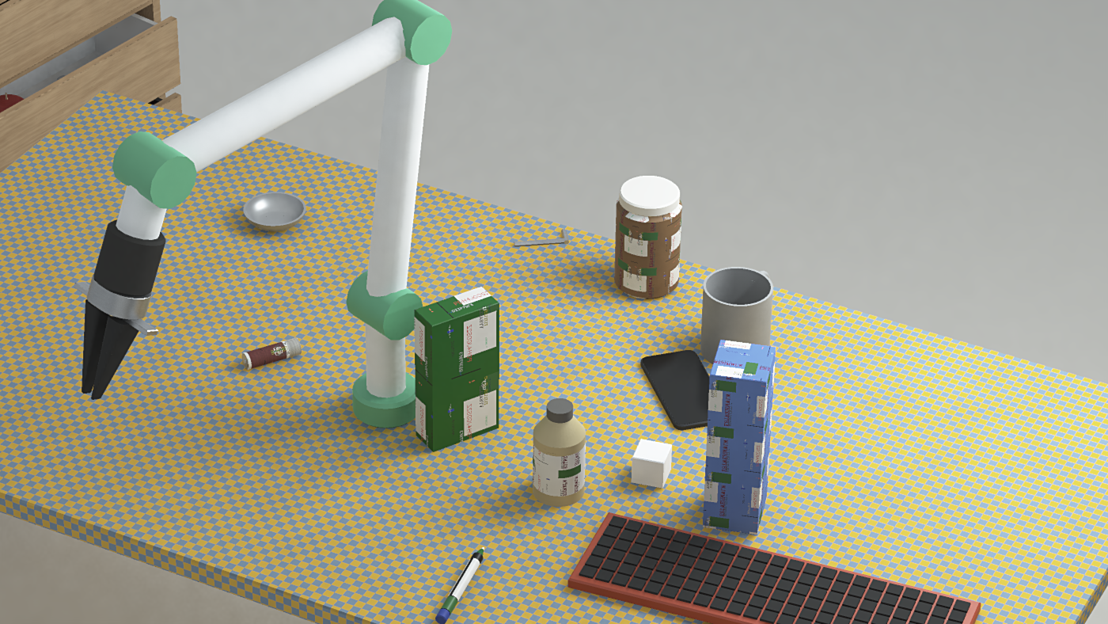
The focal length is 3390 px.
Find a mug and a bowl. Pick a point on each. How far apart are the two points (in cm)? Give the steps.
Mug: pixel (735, 309), depth ~ 403.5 cm
Bowl: pixel (275, 211), depth ~ 435.3 cm
Gap in the image plane ~ 58.8 cm
Depth gap = 435.3 - 403.5 = 31.8 cm
Straight-line distance = sqrt(gap in the image plane**2 + depth gap**2) = sqrt(58.8**2 + 31.8**2) = 66.8 cm
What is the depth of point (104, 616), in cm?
469.3
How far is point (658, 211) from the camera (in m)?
4.13
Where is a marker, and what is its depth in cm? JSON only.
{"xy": [460, 587], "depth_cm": 372.0}
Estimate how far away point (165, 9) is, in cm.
608.9
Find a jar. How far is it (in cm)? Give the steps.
Position in the image: (647, 237)
Edge pixels: (645, 299), (650, 176)
Span in pixels = sqrt((650 - 645)**2 + (299 - 176)**2) = 123 px
Physical span ~ 15.2 cm
Depth = focal length * physical span / span in pixels = 3390 * 15.2 / 123 = 418.9 cm
